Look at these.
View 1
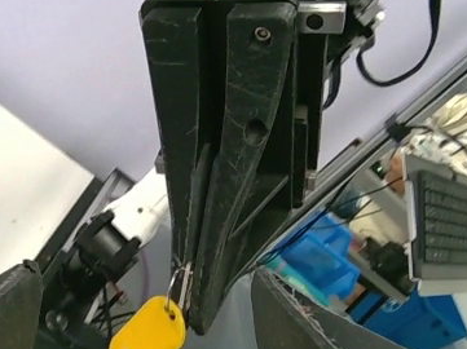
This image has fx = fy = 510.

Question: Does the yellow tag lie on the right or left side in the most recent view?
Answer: left

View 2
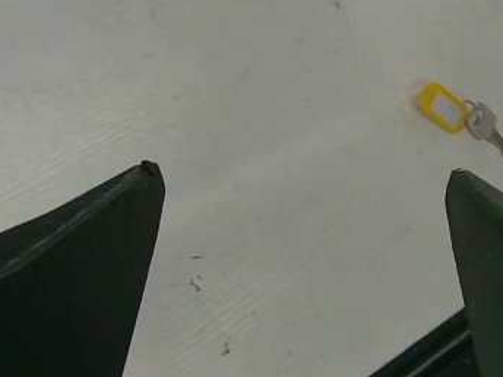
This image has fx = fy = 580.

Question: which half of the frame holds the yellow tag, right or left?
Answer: right

